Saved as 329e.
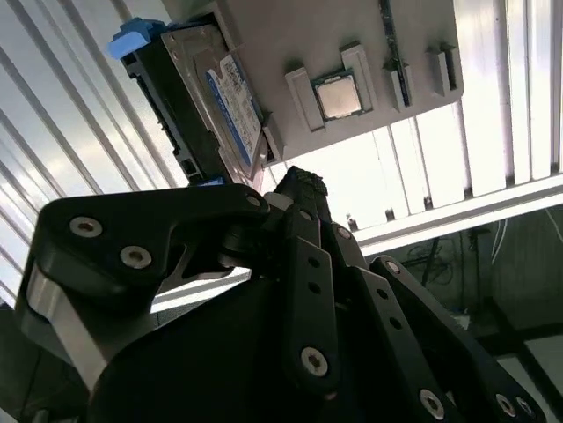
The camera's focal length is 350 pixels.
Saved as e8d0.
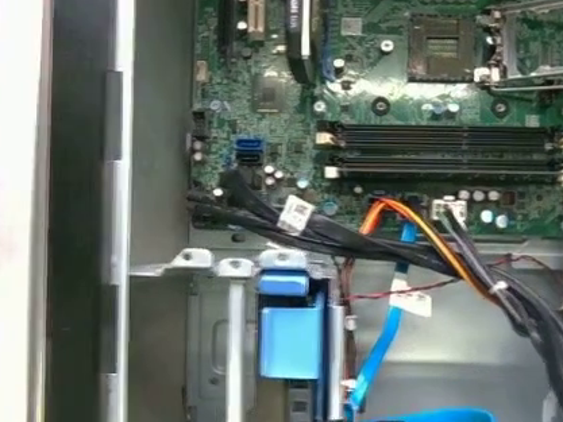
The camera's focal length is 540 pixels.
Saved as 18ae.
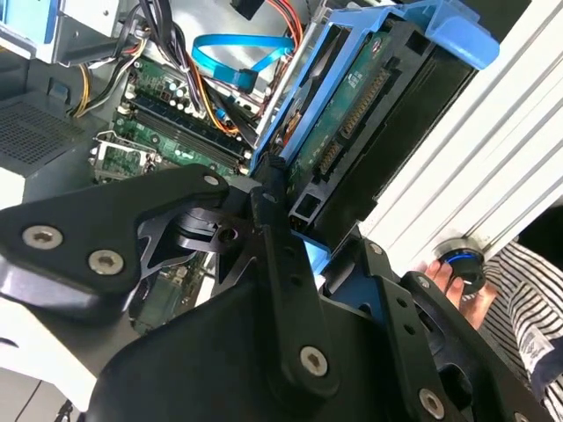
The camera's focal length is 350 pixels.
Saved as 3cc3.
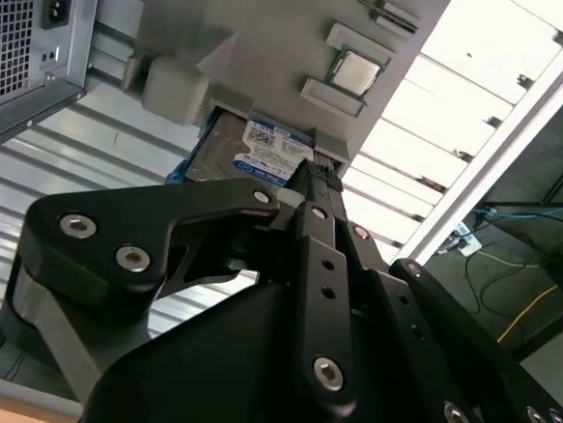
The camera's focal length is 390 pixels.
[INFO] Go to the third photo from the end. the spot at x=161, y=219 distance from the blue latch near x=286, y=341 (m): 0.124
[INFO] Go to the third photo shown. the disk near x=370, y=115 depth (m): 0.107
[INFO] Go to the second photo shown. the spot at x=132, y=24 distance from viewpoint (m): 0.203
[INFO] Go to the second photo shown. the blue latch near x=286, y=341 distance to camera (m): 0.197
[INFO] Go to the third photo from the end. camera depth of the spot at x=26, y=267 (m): 0.380
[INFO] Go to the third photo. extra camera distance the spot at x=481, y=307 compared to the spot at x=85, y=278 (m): 0.425
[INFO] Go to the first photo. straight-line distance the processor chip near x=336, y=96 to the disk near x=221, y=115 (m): 0.137
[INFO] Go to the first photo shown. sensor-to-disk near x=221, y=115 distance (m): 0.188
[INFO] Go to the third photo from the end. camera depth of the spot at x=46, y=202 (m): 0.195
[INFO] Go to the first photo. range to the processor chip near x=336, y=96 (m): 0.291
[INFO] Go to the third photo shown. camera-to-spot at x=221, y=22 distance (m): 0.364
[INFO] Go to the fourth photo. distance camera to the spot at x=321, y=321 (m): 0.074
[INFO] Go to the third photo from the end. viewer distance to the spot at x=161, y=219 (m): 0.292
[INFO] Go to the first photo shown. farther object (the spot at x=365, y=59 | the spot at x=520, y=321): spot at x=520, y=321
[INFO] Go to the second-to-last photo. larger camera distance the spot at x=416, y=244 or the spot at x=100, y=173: spot at x=416, y=244
